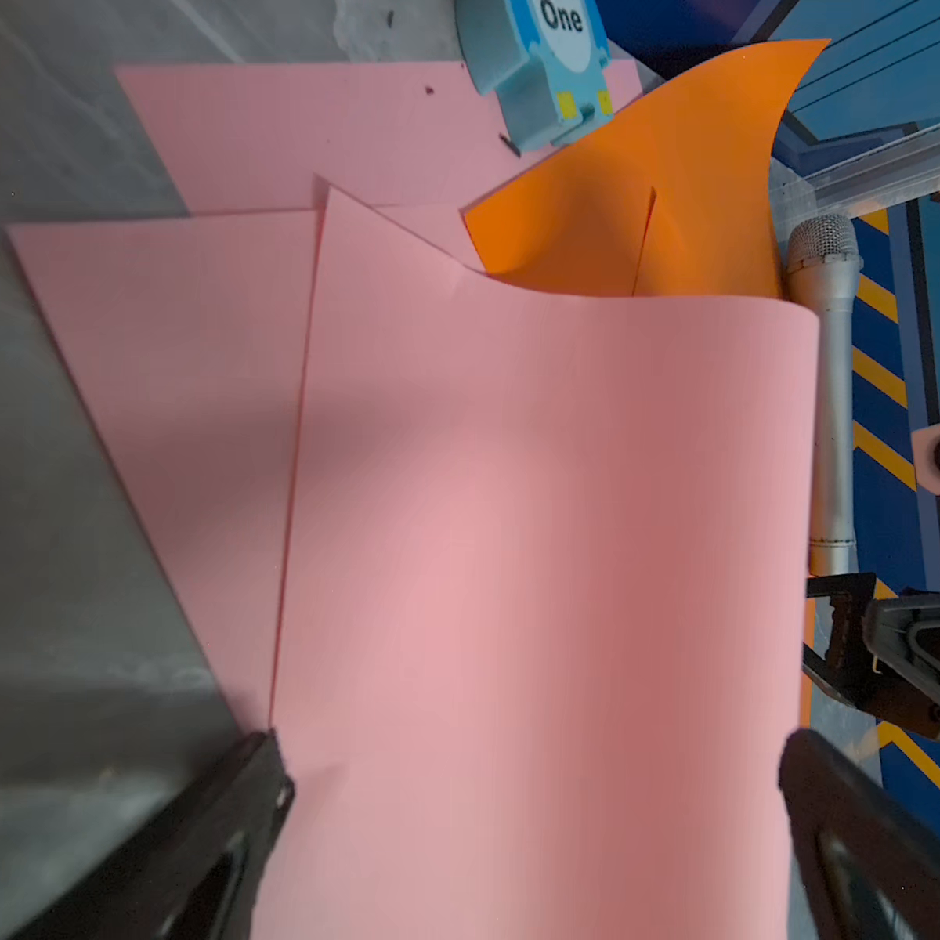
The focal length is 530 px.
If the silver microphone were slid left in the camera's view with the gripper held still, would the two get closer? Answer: yes
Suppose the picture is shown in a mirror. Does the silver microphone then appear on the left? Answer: yes
